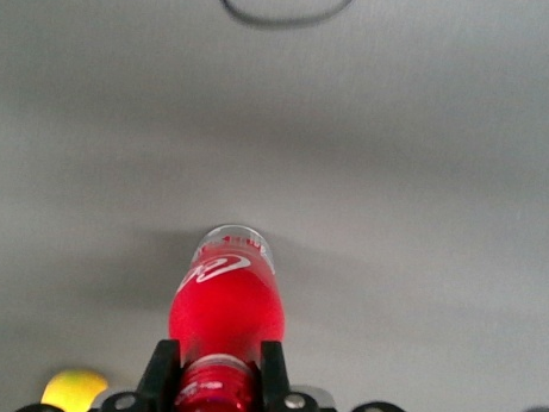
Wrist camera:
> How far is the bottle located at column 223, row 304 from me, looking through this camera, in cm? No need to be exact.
17 cm or so.
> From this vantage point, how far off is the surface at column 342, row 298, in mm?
Somewhere near 316 mm.
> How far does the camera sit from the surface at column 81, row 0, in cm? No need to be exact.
27 cm.
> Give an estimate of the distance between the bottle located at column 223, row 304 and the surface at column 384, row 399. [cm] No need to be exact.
Roughly 21 cm in a straight line.
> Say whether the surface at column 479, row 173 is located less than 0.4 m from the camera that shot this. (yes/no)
Yes
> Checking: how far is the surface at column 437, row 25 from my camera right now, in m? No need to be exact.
Its depth is about 0.29 m.
